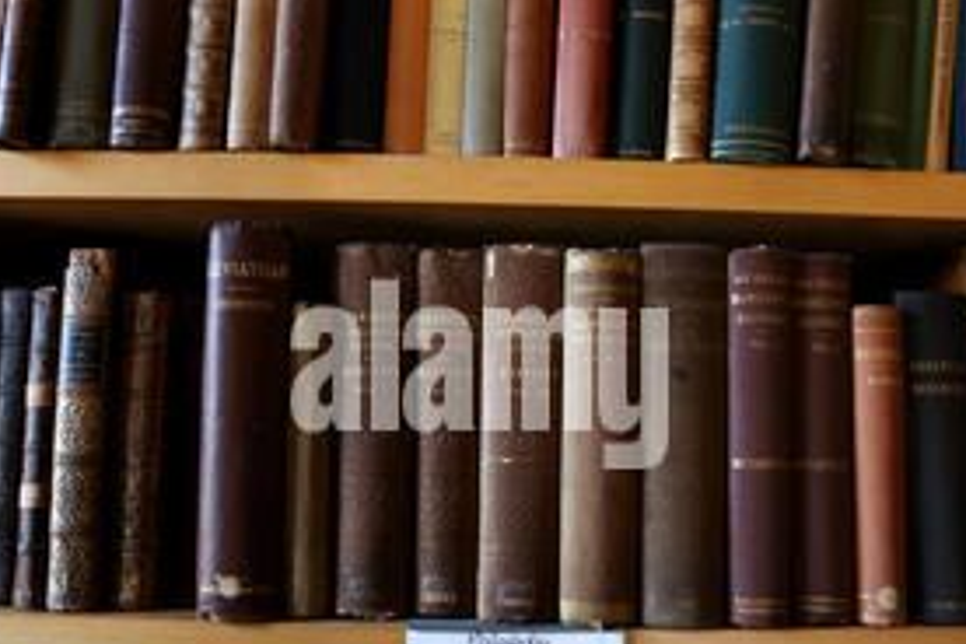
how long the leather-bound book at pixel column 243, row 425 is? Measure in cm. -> 24.6 centimetres.
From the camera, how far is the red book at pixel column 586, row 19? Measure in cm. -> 67.9 centimetres.
